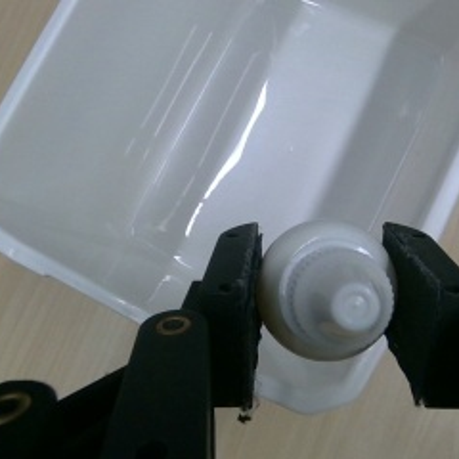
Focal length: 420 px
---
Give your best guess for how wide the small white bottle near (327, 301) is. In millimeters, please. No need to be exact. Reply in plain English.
Somewhere near 28 mm.
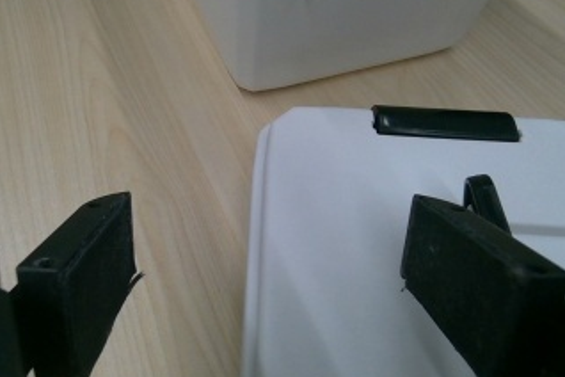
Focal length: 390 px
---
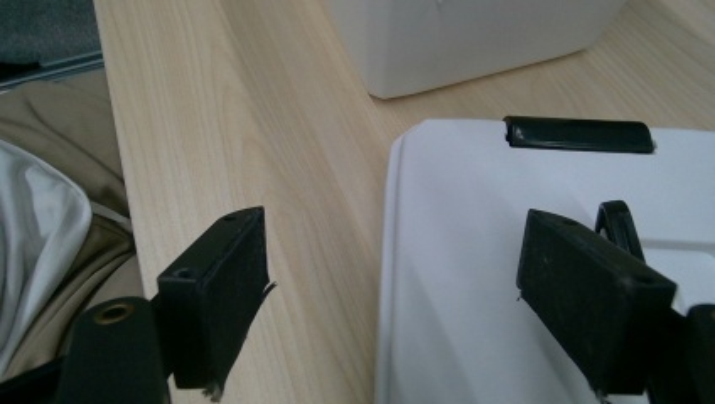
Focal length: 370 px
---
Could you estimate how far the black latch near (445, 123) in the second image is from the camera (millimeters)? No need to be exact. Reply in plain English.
Estimated at 184 mm.
